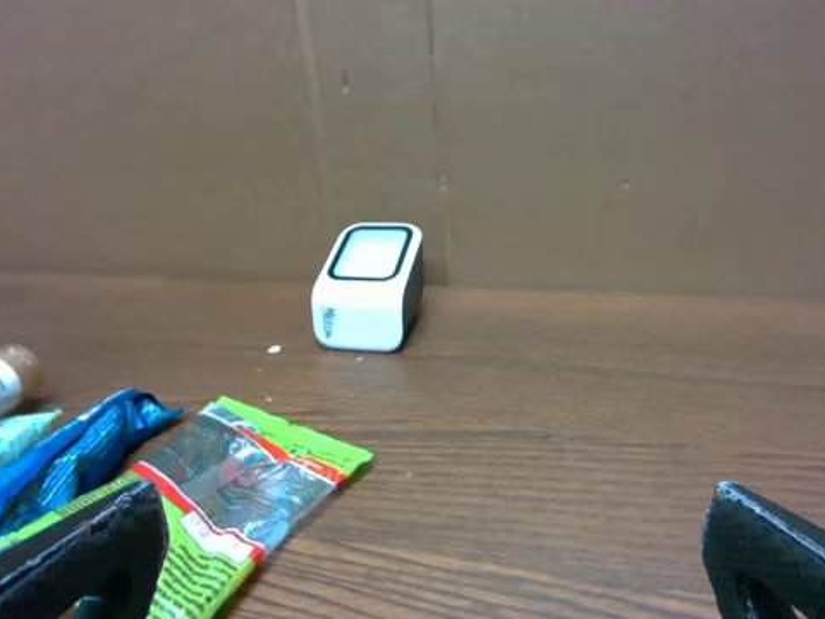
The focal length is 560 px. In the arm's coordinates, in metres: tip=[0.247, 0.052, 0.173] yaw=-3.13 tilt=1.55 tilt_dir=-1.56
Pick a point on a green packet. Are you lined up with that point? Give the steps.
Green packet: pixel (243, 470)
Where the gripper would land if lowered straight down: below the image
Error right in the image ≈ -0.135 m
Error up in the image ≈ 0.206 m
Image right, in the arm's axes = (cos(yaw), sin(yaw)) = (cos(-3.13), sin(-3.13)) = (-1.000, -0.012)
Image up, in the arm's axes = (-sin(yaw), cos(yaw)) = (0.012, -1.000)
Move = error right · image right + error up · image up = -0.135 · (-1.000, -0.012) + 0.206 · (0.012, -1.000) = (0.137, -0.204) m
Target = tip + move = (0.247, 0.052) + (0.137, -0.204) = (0.384, -0.152) m
Distance to move = √(0.137² + (-0.204)²) = 0.246 m
Lined up (within 0.02 m)? 0.246 ≥ 0.02, so no
